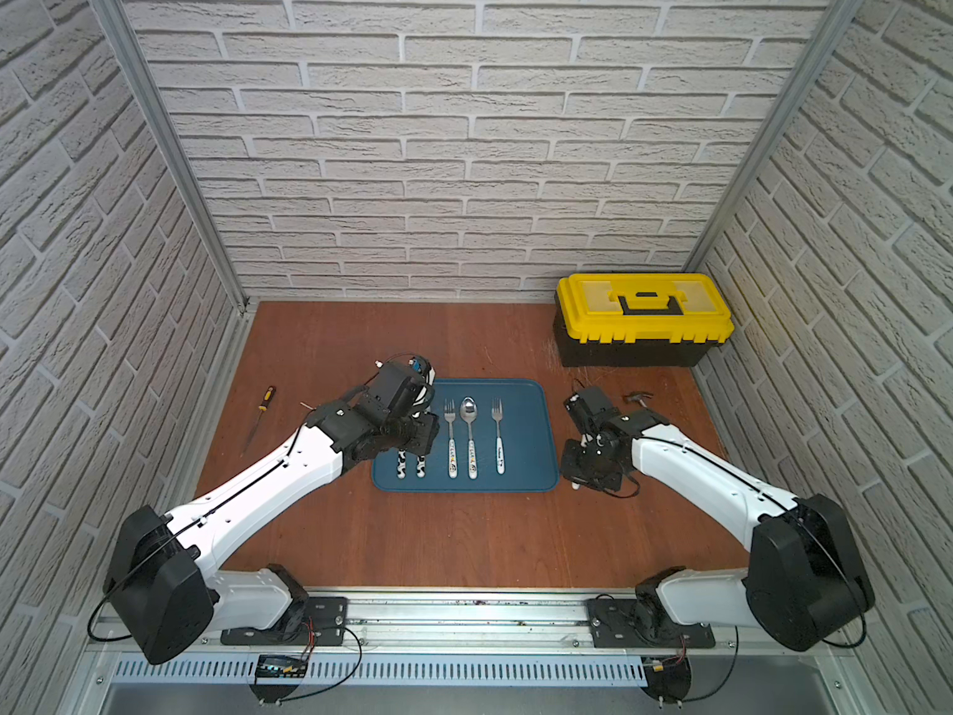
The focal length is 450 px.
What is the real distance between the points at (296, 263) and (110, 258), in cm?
46.4
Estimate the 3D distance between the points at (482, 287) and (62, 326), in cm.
89.6
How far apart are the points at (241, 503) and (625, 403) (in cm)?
85.8
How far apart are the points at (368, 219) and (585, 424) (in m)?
0.679
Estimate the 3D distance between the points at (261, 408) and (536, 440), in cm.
61.1
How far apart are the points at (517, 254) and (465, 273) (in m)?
0.144
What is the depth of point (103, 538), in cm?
76.1
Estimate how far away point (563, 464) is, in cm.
78.5
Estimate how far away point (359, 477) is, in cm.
92.1
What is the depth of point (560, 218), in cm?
107.1
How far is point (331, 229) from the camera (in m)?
1.089
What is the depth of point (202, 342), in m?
1.091
